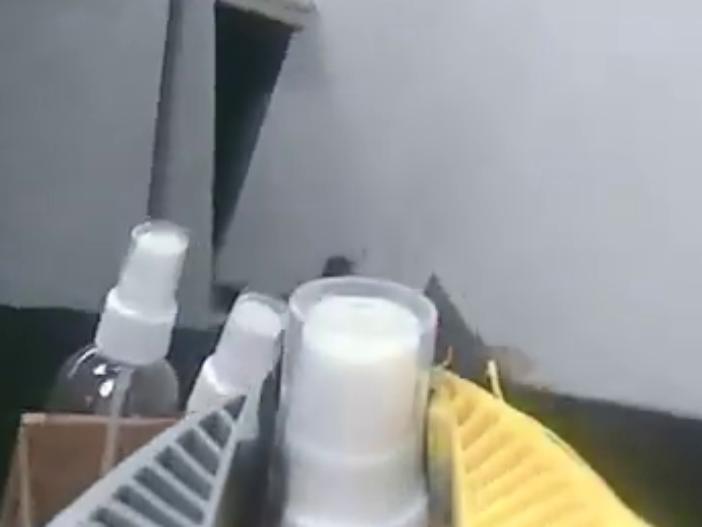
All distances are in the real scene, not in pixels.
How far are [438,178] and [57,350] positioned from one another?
3.773ft

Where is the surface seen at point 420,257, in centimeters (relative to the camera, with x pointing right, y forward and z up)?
(12.2, 161.3, 1.1)

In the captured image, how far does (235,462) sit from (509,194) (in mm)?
1335

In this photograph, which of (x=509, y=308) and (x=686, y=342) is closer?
(x=686, y=342)

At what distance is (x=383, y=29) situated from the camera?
1.75 metres

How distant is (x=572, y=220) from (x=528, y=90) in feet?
0.75

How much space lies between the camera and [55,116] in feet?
2.17

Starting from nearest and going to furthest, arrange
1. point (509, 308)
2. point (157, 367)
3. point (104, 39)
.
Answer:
point (157, 367)
point (104, 39)
point (509, 308)

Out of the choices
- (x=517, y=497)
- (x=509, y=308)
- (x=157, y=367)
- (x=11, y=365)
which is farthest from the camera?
(x=509, y=308)

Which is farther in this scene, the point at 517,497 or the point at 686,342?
the point at 686,342

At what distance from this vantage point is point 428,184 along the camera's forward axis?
5.261 ft

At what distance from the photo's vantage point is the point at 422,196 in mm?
1621

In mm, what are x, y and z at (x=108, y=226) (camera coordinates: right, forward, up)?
(-186, 719, 28)

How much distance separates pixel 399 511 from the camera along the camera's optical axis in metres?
0.13

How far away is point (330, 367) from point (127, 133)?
604 millimetres

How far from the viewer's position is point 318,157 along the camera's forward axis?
193.2 centimetres

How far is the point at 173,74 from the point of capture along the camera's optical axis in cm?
70.4

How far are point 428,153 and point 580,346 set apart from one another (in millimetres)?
497

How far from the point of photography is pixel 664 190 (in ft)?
3.78

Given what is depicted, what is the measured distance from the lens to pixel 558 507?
0.324 feet

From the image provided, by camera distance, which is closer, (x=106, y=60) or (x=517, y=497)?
(x=517, y=497)

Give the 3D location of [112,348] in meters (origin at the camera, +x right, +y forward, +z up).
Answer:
(-0.080, 0.314, -0.029)
